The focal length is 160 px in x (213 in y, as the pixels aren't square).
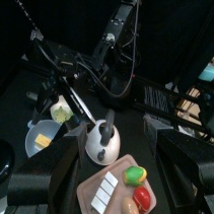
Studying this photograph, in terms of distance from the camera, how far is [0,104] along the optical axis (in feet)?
1.771

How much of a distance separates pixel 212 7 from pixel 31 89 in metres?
0.759

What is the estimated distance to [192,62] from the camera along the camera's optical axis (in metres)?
0.762

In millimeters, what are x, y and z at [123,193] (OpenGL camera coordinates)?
(49, -194, -478)

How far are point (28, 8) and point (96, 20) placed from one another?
301 mm

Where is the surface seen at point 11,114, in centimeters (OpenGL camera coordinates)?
(-31.9, -1.8, -53.2)

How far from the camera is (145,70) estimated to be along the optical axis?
0.825 meters

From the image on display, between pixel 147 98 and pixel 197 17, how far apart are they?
33.7cm

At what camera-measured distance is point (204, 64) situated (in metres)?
0.739

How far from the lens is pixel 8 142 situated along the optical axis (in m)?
0.477

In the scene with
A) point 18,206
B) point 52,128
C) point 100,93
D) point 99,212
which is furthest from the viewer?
point 100,93

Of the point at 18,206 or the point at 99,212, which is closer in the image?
the point at 18,206

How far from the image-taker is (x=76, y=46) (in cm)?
83.7

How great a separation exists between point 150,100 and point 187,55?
236 mm

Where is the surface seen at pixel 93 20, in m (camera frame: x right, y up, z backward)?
(-0.063, 0.311, -0.757)

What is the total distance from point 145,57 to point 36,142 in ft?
1.890

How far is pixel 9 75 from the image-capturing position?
0.612m

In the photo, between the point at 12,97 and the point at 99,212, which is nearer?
the point at 99,212

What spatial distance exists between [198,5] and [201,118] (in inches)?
15.40

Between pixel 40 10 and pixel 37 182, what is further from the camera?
pixel 40 10

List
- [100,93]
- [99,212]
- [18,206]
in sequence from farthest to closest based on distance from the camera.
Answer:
[100,93]
[99,212]
[18,206]

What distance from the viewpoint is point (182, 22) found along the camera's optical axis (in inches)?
26.80

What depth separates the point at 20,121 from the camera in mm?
527
